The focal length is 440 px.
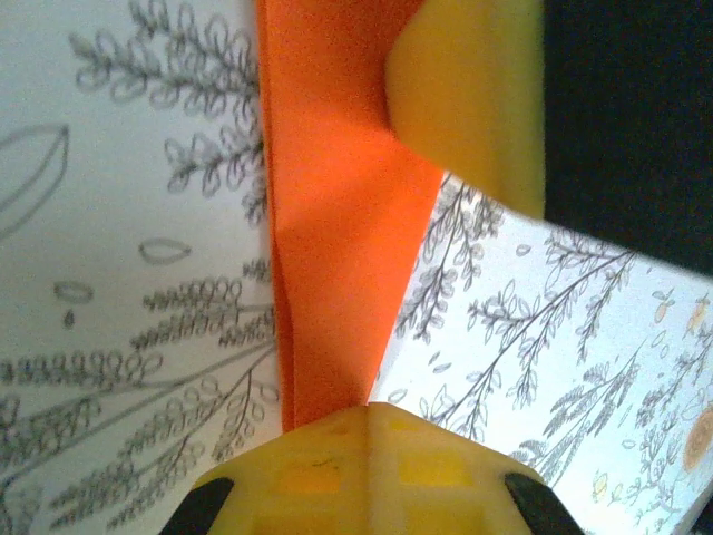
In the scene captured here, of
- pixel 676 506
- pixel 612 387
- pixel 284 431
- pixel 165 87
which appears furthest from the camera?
pixel 676 506

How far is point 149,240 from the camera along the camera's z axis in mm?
64

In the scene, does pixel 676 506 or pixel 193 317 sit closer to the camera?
pixel 193 317

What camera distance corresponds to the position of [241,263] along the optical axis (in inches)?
2.87

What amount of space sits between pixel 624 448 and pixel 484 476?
0.520 feet

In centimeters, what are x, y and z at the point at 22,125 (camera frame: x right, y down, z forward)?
(-4.2, -1.8, 5.4)

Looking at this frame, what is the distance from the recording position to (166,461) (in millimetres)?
73

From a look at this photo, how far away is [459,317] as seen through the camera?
10.6cm

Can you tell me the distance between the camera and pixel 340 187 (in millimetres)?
79

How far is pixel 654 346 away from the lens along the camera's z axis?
175 millimetres

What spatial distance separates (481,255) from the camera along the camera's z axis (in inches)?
4.16

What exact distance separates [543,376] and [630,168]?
0.10 m

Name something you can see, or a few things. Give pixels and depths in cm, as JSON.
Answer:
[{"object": "orange strip", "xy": [335, 246], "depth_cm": 8.1}]

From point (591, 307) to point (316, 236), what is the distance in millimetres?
105

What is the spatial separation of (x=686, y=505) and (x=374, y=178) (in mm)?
296

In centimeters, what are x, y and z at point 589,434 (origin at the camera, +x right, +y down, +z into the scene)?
(8.6, 6.2, 16.0)

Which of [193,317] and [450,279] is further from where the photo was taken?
[450,279]

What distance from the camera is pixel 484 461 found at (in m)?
0.07
